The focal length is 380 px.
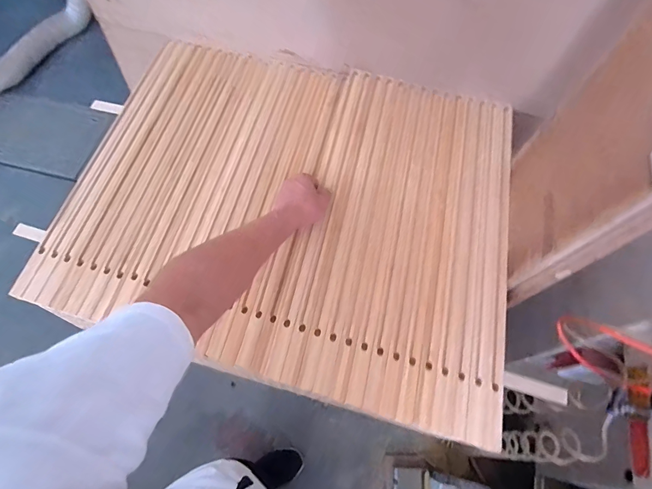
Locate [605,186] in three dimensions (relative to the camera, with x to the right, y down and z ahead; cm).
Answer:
(32.1, -6.5, 46.5)

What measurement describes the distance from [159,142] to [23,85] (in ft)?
6.865

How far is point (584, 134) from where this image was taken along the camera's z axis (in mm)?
551

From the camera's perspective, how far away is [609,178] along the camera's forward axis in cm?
46.5

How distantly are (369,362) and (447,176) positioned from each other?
15.16 inches

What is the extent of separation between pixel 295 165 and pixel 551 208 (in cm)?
43.3

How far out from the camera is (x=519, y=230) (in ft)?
2.131

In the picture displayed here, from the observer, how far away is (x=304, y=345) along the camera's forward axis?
0.560 m

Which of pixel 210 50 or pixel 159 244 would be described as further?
pixel 210 50

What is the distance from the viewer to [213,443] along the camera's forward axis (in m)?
1.316

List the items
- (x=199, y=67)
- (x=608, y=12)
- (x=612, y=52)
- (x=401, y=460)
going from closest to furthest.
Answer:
(x=612, y=52), (x=608, y=12), (x=199, y=67), (x=401, y=460)

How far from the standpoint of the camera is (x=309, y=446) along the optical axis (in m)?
1.361

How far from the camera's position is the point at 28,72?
2124 millimetres

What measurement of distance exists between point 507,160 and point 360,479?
1.149 metres

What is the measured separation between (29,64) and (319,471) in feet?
8.801

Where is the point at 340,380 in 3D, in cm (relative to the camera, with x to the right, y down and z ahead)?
(2.0, 19.7, 54.3)

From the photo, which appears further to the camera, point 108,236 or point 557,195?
point 108,236

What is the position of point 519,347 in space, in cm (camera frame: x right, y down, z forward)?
(49.3, 26.7, 100.0)

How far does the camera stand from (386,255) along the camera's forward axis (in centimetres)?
64.1

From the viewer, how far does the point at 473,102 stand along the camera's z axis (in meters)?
0.836

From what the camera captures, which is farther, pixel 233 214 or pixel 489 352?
pixel 233 214

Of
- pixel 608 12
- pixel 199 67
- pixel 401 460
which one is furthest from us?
pixel 401 460

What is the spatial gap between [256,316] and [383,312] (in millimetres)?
202
